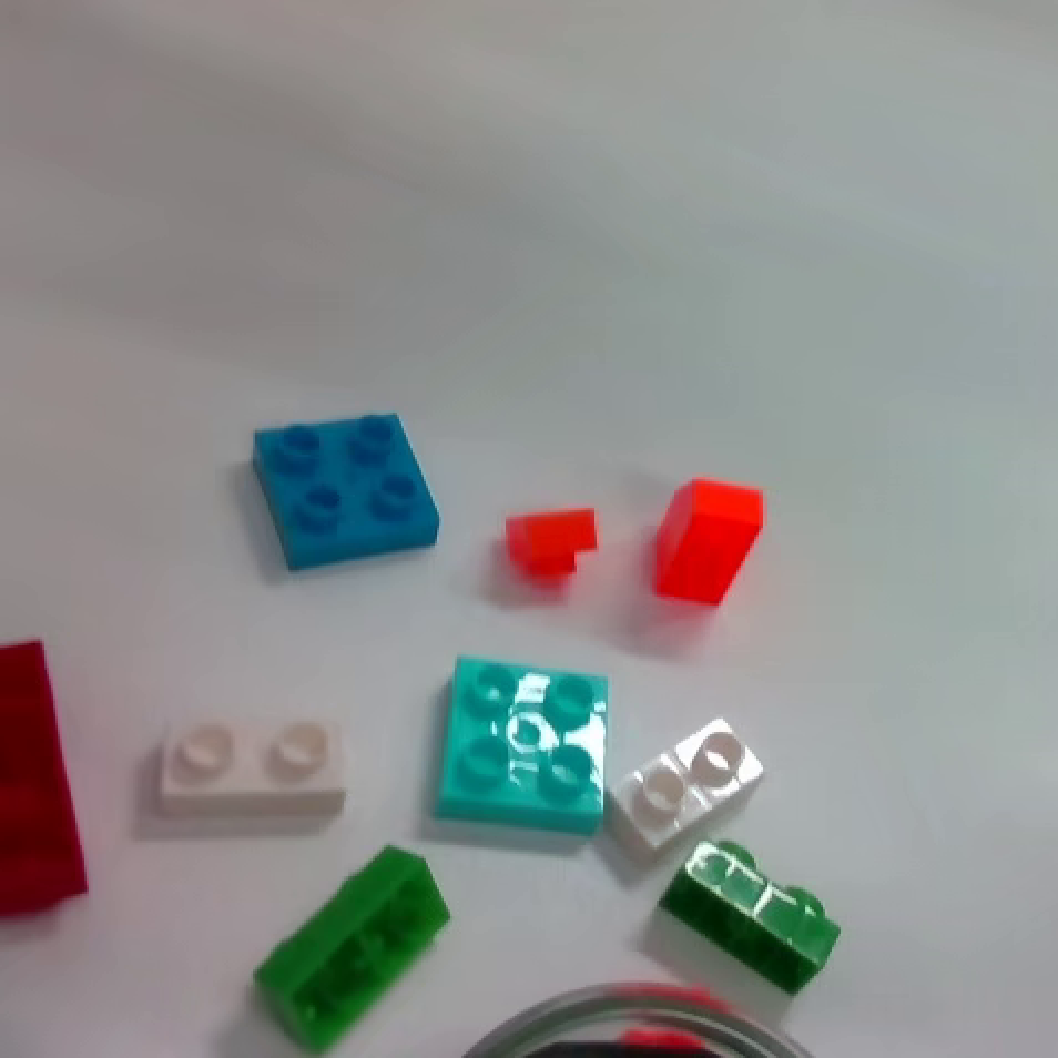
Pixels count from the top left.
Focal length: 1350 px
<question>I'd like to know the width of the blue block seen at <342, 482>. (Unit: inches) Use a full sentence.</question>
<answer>The estimated width of the blue block seen at <342, 482> is 1.2 in.</answer>
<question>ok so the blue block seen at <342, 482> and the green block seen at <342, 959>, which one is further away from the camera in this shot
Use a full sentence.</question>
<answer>Out of the blue block seen at <342, 482> and the green block seen at <342, 959>, the one further from the camera is the blue block.</answer>
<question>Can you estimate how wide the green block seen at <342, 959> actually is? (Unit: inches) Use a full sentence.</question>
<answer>The real width of the green block seen at <342, 959> is roughly 0.7 in.</answer>
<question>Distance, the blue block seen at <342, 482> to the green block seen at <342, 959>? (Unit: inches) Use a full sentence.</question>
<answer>The distance separating the blue block seen at <342, 482> and the green block seen at <342, 959> is roughly 4.1 in.</answer>
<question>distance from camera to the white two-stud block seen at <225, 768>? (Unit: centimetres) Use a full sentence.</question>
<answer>Measured from the camera, the white two-stud block seen at <225, 768> is 23.9 cm away.</answer>
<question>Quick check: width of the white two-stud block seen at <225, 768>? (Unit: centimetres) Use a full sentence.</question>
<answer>Edge to edge, the white two-stud block seen at <225, 768> spans 1.6 cm.</answer>
